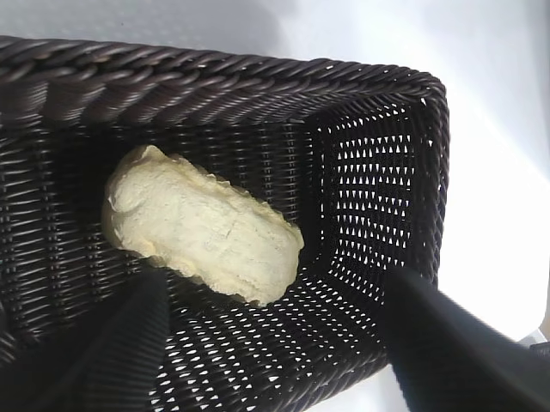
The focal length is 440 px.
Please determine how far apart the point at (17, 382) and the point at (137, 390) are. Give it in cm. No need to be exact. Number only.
4

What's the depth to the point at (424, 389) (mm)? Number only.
97

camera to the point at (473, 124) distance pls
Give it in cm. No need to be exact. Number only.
42

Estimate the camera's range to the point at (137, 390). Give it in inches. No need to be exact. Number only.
4

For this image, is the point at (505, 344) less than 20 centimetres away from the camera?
yes

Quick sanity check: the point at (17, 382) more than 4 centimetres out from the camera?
yes

